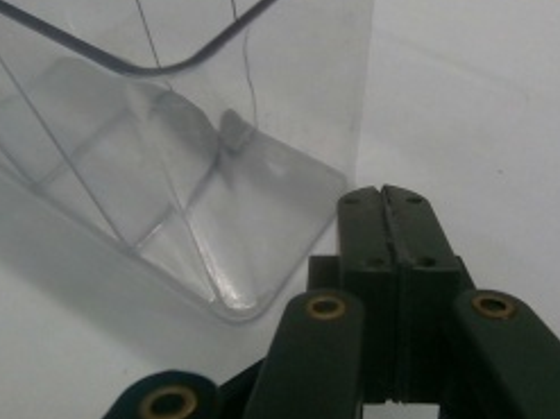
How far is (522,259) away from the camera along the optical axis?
138mm

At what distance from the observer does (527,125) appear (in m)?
0.166

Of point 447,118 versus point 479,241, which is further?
point 447,118

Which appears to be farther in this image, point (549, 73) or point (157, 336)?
point (549, 73)

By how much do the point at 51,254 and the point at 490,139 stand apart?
0.144m

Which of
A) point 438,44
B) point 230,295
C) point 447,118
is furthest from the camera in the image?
point 438,44

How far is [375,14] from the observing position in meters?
0.206

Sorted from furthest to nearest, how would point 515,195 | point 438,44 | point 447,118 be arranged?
point 438,44
point 447,118
point 515,195

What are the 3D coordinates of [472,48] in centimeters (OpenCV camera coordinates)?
(7.8, -6.5, 19.1)

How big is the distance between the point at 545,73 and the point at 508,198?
66 millimetres

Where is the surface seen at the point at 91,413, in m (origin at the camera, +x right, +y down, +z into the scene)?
(-0.045, 0.049, 0.125)

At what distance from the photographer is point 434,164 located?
0.523ft

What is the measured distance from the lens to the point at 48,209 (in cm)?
16.0

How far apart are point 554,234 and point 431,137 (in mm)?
51

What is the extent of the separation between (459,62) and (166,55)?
0.115m

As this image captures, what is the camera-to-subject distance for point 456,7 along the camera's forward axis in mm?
206

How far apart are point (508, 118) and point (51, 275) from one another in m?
0.156

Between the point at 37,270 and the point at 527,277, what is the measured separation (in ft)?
0.458

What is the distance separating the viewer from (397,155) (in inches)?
6.40

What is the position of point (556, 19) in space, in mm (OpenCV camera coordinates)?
(119, -82, 198)

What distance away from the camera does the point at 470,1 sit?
0.209 meters

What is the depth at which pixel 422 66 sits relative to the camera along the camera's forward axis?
18.6 cm

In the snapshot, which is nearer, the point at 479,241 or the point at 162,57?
the point at 479,241
